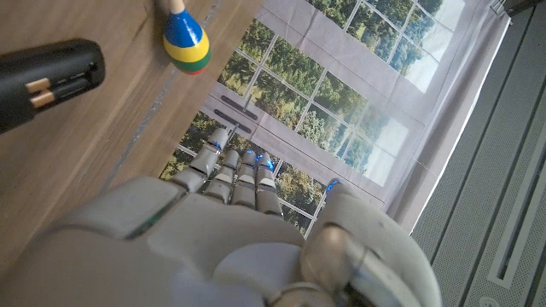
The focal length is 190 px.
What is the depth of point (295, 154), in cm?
65.3
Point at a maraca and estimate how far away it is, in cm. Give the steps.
Location: (186, 43)
Edges: (164, 47), (202, 27)
Apparent span = sqrt((202 - 164)^2 + (47 - 27)^2) = 43 px
Real span: about 5.1 cm
Distance from the camera = focal length * real span / apparent span = 190 * 5.1 / 43 = 22.5 cm
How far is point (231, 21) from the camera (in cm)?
44.5
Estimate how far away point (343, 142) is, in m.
0.69
